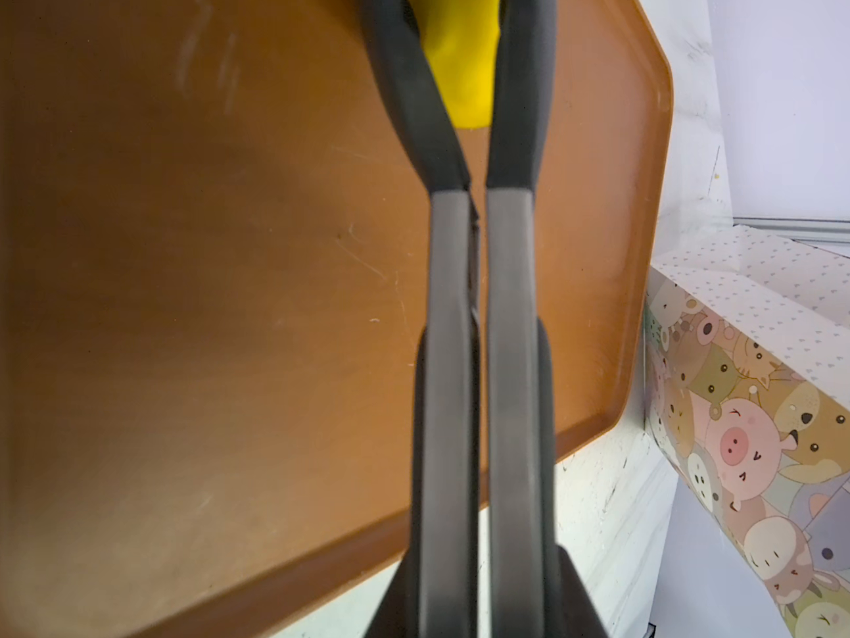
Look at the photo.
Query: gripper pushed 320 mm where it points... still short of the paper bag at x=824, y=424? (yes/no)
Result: No
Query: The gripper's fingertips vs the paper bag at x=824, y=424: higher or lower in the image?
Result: Lower
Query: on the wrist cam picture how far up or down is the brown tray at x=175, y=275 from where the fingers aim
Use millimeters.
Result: Up by 51 mm
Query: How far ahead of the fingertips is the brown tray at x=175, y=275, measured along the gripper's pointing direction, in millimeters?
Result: About 35 mm
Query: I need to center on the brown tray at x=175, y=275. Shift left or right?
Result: Left
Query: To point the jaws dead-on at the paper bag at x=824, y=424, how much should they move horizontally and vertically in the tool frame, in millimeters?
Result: Right by 204 mm / down by 82 mm
